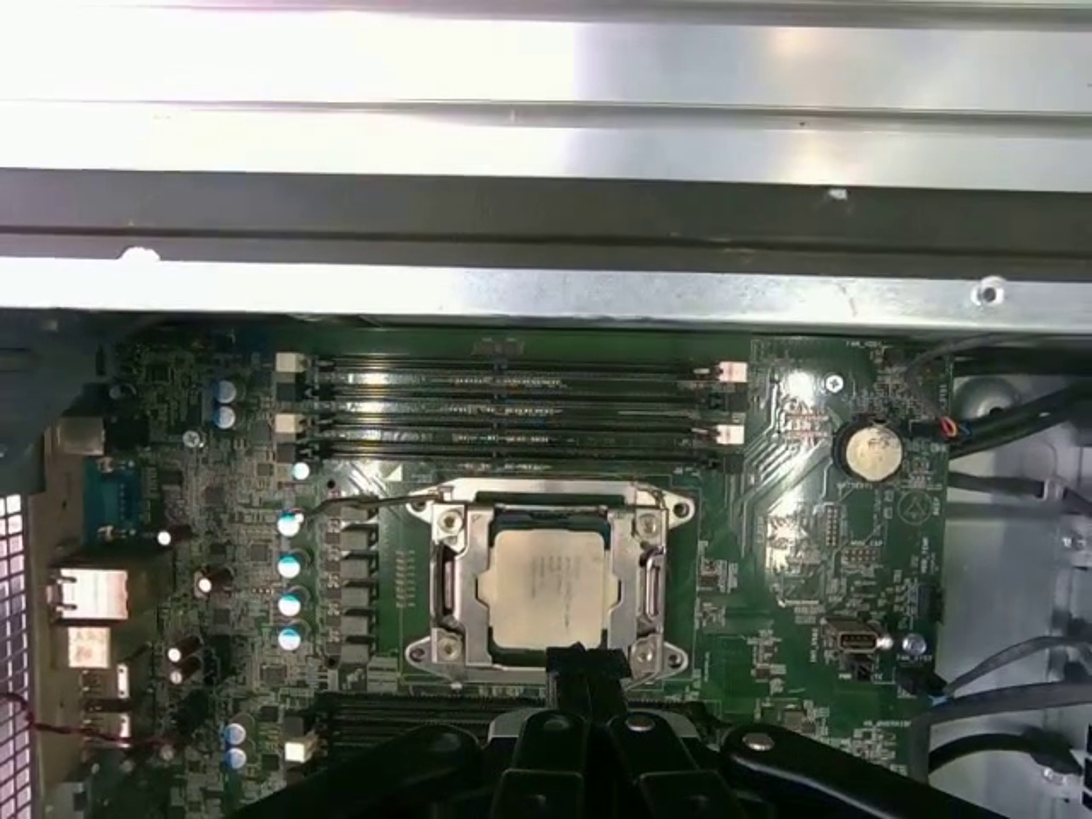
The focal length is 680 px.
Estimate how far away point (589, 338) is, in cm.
24.1
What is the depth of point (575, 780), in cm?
9.4
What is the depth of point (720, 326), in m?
0.099
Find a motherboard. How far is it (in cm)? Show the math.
Location: (350, 528)
Edges: (55, 569), (939, 569)
Apparent span = 939 − 55 = 884 px
Actual span ≈ 30.8 cm
Depth = focal length × actual span / apparent span = 680 × 30.8 / 884 = 23.7 cm
